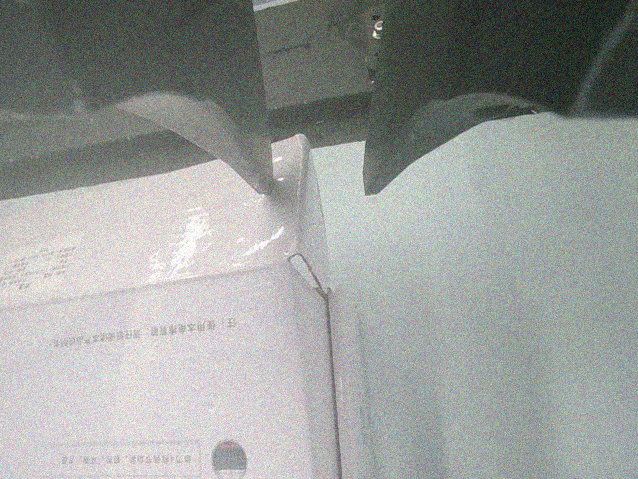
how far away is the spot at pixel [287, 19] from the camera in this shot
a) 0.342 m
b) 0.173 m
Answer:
a)
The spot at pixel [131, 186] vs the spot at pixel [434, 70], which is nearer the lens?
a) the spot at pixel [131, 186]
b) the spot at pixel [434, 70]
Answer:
b)
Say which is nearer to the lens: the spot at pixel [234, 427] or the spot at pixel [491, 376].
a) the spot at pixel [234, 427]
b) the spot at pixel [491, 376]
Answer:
a)
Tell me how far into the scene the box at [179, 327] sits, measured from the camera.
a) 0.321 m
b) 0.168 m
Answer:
b)
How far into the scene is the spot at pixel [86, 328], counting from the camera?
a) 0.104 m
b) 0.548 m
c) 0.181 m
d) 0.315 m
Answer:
c)
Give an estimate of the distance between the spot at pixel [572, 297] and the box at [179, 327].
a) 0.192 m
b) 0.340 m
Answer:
a)
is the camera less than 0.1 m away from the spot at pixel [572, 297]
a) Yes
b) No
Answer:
b)
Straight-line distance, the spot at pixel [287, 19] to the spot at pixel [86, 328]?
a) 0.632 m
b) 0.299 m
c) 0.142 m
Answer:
b)
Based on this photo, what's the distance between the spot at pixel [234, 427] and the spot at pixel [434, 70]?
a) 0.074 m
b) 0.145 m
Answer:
b)
